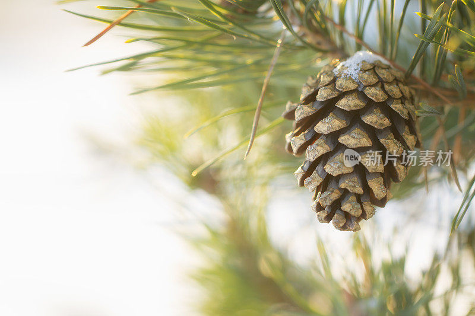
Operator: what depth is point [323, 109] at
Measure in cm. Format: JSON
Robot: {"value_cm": 15.5}
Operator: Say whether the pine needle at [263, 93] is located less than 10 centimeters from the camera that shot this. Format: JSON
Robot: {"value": false}
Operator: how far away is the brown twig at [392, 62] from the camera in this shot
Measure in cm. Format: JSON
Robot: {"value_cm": 16.4}
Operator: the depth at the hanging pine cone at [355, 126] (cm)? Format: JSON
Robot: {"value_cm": 15.1}
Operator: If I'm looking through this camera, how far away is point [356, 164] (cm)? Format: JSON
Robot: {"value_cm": 14.9}
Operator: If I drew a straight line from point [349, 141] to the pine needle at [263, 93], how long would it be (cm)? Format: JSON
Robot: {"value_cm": 3.2}
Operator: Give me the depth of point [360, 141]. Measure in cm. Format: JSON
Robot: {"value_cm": 14.7}
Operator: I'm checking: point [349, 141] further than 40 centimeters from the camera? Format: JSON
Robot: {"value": false}
